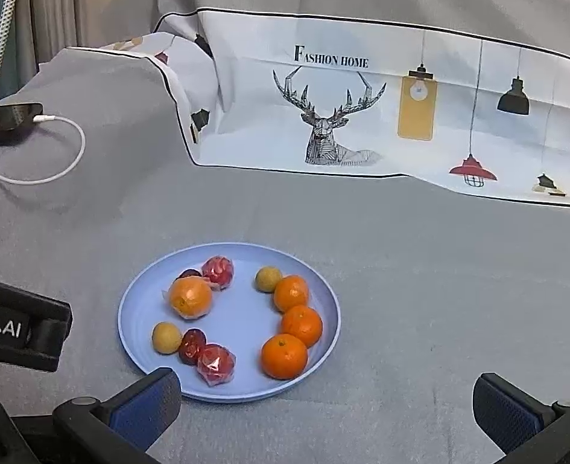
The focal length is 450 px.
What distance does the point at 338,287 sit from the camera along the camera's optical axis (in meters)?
0.467

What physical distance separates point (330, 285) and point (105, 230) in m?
0.255

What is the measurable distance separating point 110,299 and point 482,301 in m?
0.386

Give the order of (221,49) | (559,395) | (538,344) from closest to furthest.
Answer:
1. (559,395)
2. (538,344)
3. (221,49)

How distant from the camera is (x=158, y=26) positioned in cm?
78.9

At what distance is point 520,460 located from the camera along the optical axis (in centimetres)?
6.2

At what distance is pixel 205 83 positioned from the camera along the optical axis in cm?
72.5

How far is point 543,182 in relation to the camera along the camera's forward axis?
0.679 m

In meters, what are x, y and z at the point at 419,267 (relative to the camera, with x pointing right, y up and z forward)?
(0.153, -0.040, 0.499)

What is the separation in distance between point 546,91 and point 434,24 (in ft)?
0.737

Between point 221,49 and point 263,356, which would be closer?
point 263,356

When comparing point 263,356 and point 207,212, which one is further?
point 207,212

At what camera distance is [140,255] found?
47.6 centimetres

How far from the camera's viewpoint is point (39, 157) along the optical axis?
39.9cm

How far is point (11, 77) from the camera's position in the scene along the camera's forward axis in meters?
0.846

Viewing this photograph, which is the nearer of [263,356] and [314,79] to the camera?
[263,356]

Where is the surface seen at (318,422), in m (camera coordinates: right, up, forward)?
(0.024, -0.148, 0.330)

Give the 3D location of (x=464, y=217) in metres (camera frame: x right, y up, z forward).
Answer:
(0.247, 0.023, 0.591)

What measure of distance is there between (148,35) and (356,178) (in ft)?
1.554

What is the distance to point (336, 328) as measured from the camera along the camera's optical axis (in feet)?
1.263

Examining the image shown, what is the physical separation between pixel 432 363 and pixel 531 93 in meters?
0.545

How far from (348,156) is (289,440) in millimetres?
501

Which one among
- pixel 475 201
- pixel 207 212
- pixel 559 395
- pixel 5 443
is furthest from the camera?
pixel 475 201
